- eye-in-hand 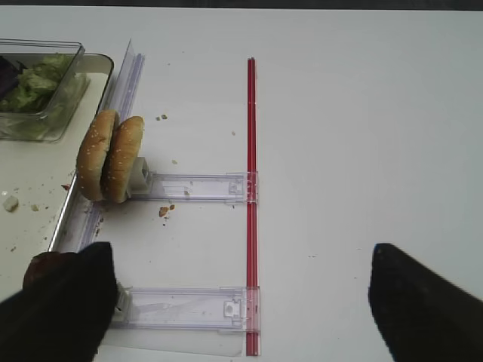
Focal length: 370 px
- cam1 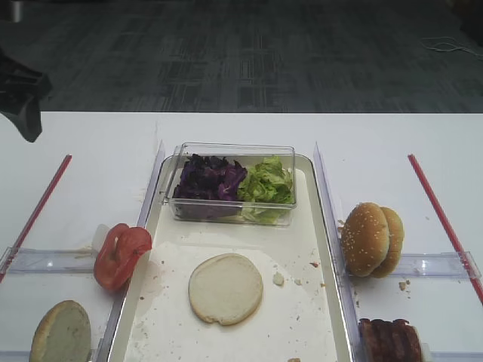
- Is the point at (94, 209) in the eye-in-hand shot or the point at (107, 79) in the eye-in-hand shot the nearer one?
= point at (94, 209) in the eye-in-hand shot
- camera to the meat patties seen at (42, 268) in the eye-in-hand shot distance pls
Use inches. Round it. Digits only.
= 11
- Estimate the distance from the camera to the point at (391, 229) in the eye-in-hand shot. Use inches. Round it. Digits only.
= 15
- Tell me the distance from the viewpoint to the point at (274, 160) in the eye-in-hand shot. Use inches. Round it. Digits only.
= 17
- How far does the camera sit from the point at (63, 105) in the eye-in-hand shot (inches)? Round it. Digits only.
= 18
